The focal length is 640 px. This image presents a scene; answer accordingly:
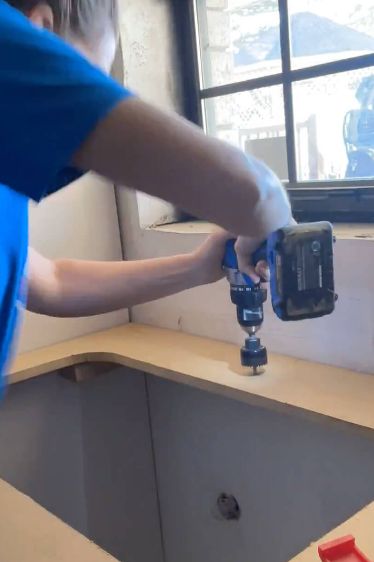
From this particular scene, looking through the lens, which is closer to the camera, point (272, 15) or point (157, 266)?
point (157, 266)

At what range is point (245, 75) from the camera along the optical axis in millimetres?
1419

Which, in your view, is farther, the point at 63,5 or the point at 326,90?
the point at 326,90

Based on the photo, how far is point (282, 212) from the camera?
595 millimetres

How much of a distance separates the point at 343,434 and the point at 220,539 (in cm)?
47

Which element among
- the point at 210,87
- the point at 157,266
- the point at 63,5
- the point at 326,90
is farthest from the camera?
the point at 210,87

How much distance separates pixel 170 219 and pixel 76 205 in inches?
9.2

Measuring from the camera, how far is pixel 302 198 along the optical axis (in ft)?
4.30

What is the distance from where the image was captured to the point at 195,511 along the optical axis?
4.77 feet

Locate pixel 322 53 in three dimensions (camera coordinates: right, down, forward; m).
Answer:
(0.26, -0.44, 1.26)

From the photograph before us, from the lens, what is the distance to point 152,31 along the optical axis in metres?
1.48

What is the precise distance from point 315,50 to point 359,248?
0.46 metres

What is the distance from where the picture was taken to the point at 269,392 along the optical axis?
3.43 ft

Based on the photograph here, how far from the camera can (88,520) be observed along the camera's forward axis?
1513 millimetres

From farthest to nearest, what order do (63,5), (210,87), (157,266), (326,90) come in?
(210,87) → (326,90) → (157,266) → (63,5)

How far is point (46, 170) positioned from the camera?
43 centimetres

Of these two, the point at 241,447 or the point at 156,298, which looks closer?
the point at 156,298

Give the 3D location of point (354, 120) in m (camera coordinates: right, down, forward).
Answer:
(0.32, -0.30, 1.22)

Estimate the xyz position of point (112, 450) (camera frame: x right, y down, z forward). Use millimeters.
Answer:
(-181, 410, 1522)

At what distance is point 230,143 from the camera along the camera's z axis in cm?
54

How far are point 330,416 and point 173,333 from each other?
57 cm

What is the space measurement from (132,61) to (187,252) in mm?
454

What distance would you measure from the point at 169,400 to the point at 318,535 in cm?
45
